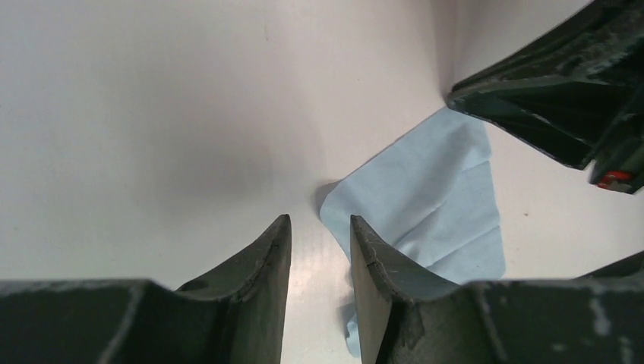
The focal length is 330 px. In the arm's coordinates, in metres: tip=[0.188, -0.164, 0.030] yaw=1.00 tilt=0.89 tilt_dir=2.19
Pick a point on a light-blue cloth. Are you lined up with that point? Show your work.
Light-blue cloth: at (419, 191)
Spot straight below the gripper: (301, 214)
Gap right in the image ≈ 0.079 m
Gap up in the image ≈ 0.009 m
Image right, in the arm's axes = (cos(yaw), sin(yaw)) = (cos(1.00), sin(1.00)) = (0.540, 0.841)
Image up, in the arm's axes = (-sin(yaw), cos(yaw)) = (-0.841, 0.540)
Move = gap right * image right + gap up * image up = 0.079 * (0.540, 0.841) + 0.009 * (-0.841, 0.540) = (0.035, 0.071) m
Goal = tip + move = (0.188, -0.164) + (0.035, 0.071) = (0.223, -0.093) m
Distance to move = sqrt(0.035^2 + 0.071^2) = 0.079 m
Lined up (within 0.02 m)? 0.079 >= 0.02, so no
